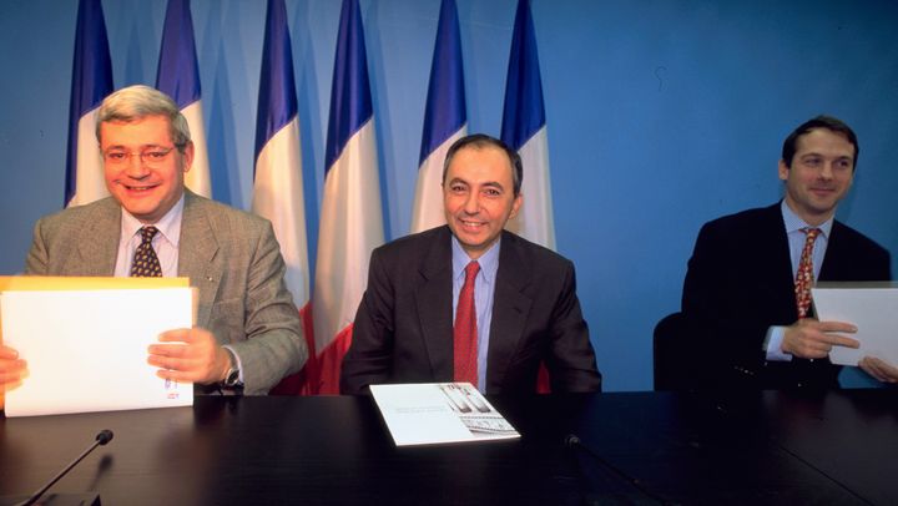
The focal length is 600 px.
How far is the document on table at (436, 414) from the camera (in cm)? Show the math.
Edges: (369, 387), (520, 436)
True span ≈ 35.9 cm
Apparent span = √((520 - 369)² + (436 - 387)²) = 159 px
Depth = focal length × true span / apparent span = 600 × 35.9 / 159 = 135.5 cm
